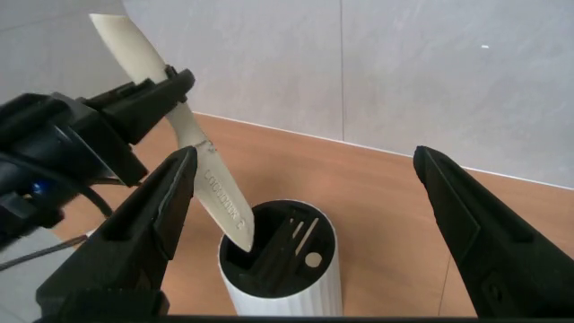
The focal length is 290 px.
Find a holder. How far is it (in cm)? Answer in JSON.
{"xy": [287, 278], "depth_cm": 33.1}
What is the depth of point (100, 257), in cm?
7.0
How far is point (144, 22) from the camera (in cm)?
100.7
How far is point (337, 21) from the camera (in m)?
0.659
